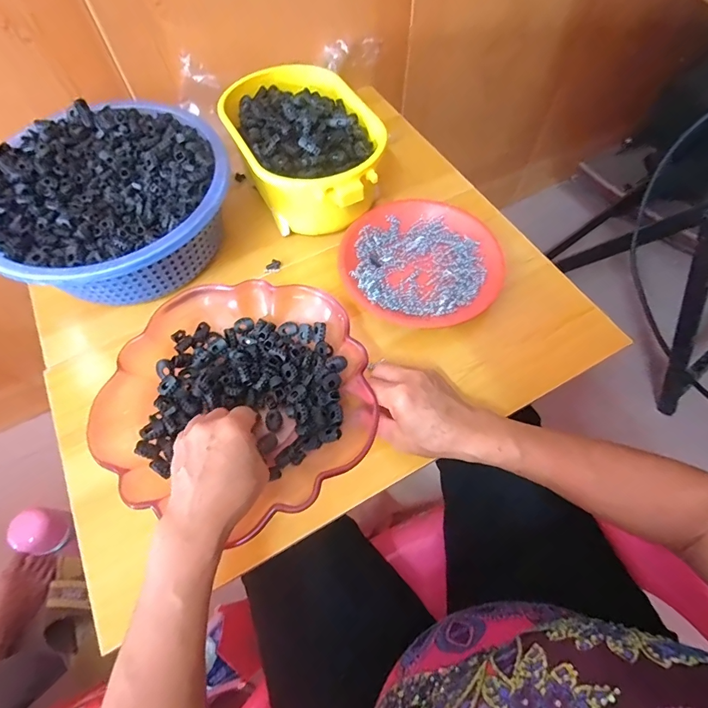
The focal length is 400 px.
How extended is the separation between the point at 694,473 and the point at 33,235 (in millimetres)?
647

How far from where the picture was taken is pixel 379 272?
1.612 feet

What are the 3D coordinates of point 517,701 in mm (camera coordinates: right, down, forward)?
(91, 194, 222)

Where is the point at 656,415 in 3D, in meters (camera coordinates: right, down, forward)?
(0.716, 0.145, 0.942)

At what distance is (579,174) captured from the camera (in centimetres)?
127.3

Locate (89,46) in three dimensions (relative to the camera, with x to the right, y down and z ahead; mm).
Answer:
(-320, -373, 482)

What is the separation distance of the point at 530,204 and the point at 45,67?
4.725ft

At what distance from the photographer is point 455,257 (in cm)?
49.7

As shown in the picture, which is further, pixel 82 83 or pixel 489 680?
pixel 82 83

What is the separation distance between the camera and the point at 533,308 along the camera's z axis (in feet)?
1.56

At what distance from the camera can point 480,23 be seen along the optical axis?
1171mm

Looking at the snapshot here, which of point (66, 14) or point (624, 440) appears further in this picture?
point (624, 440)

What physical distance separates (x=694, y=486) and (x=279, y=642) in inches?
16.16

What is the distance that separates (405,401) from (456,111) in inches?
55.83

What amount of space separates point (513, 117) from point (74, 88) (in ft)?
4.24

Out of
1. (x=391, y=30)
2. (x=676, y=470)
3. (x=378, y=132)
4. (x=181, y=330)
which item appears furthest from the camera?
(x=391, y=30)

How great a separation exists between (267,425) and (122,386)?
5.53 inches

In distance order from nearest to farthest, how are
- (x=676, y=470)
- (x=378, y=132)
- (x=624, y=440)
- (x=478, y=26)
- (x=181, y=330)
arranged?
1. (x=676, y=470)
2. (x=181, y=330)
3. (x=378, y=132)
4. (x=624, y=440)
5. (x=478, y=26)

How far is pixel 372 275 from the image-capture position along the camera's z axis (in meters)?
0.49

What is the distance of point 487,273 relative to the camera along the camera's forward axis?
477 mm

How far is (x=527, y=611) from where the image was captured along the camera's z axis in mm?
364

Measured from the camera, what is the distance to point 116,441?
35.6 cm

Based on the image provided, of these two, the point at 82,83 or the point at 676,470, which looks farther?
the point at 82,83
